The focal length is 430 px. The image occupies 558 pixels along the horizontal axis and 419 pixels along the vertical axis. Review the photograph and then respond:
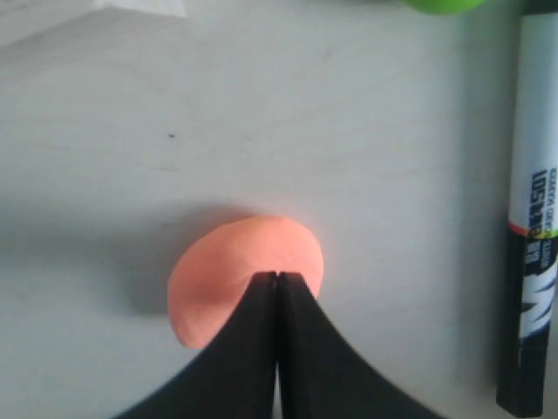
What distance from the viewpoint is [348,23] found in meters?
0.127

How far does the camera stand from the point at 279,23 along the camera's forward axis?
0.127 metres

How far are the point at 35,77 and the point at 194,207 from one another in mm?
62

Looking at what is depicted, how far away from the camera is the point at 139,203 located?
146mm

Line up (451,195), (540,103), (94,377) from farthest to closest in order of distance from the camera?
1. (94,377)
2. (451,195)
3. (540,103)

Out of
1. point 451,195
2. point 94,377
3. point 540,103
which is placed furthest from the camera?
point 94,377

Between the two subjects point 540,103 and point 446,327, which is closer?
point 540,103

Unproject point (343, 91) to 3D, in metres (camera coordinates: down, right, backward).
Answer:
(-0.031, 0.021, -0.133)

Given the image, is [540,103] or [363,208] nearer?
[540,103]

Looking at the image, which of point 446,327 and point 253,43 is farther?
point 446,327

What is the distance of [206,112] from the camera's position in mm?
136

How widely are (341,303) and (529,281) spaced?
0.062 meters

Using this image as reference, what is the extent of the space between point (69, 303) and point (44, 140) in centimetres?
6.1

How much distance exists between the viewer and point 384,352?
0.543ft

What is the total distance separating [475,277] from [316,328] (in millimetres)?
93

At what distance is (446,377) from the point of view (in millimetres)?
169

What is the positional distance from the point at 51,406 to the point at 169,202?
0.341 ft

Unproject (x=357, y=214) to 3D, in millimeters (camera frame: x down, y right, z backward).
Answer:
(8, 28, -147)

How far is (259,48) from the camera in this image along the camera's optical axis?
12.9 centimetres

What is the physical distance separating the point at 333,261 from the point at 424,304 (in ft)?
0.125

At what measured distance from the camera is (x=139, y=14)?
12.5cm

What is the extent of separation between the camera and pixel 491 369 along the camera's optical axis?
0.551ft

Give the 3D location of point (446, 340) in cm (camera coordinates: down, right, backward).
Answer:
(5.7, 6.4, -16.3)
